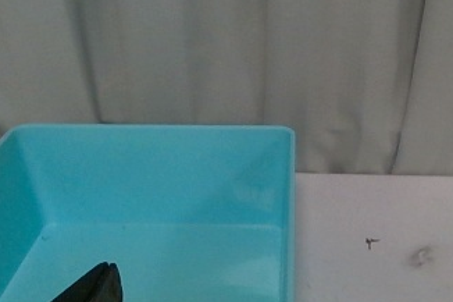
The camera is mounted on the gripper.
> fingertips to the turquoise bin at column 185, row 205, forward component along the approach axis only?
The gripper's remaining advance to be level with the turquoise bin at column 185, row 205 is 13.4 in.
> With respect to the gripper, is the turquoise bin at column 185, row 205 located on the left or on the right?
With respect to the fingers, the turquoise bin at column 185, row 205 is located on the left.
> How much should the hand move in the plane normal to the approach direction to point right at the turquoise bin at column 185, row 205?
In the tool frame, pointing the fingers straight at the turquoise bin at column 185, row 205 calls for a shift of 4.0 in left and 9.0 in down.
